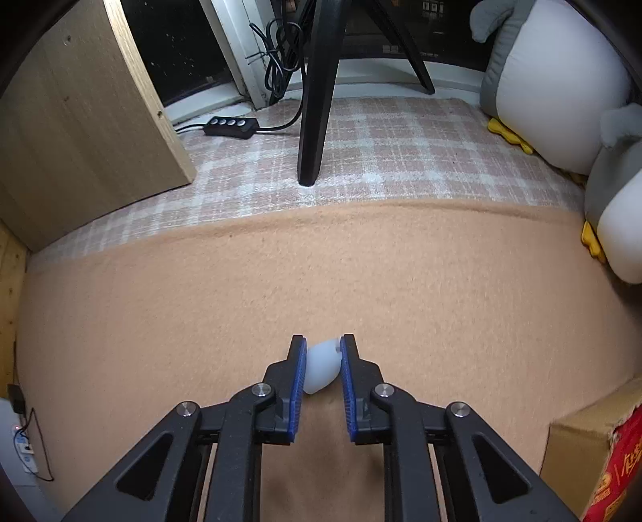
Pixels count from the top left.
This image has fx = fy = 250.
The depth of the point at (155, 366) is 14.4 cm.
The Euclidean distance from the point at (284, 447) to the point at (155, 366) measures 11.0 cm.
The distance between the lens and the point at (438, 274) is 13.8 cm.
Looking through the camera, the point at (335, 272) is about 14.8 cm away.
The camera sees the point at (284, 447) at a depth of 11.8 cm.
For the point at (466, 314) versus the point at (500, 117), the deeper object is the point at (500, 117).
